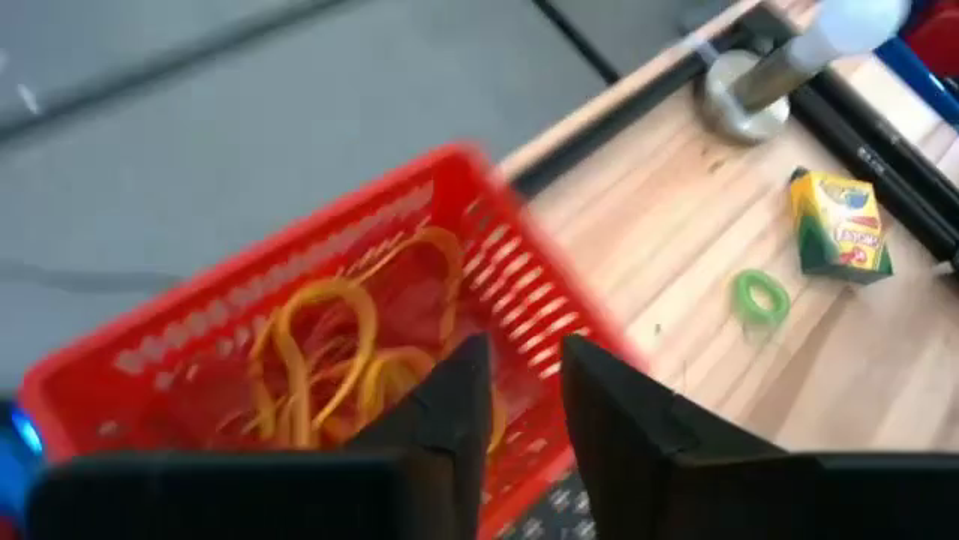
Report the distance the red basket at (285, 330) lies ahead of the fingertips along the gripper's heading.
Answer:
6.4 cm.
How far laterally do the gripper fingers have to travel to be aligned with the red basket at (285, 330)?
Answer:
Left: 8.3 cm.
